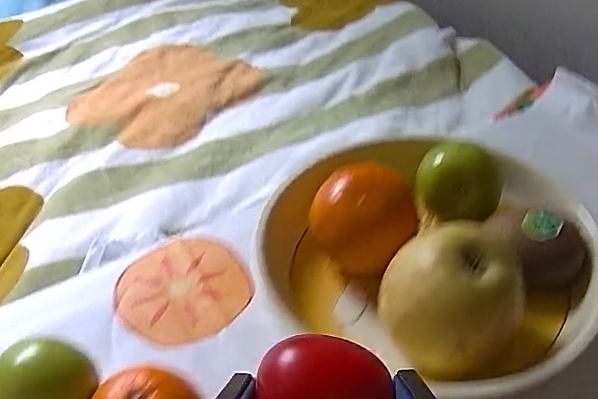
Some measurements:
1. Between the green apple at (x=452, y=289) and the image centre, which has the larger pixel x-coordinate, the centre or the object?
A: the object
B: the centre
A: the object
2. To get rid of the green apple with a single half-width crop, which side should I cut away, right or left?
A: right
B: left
A: right
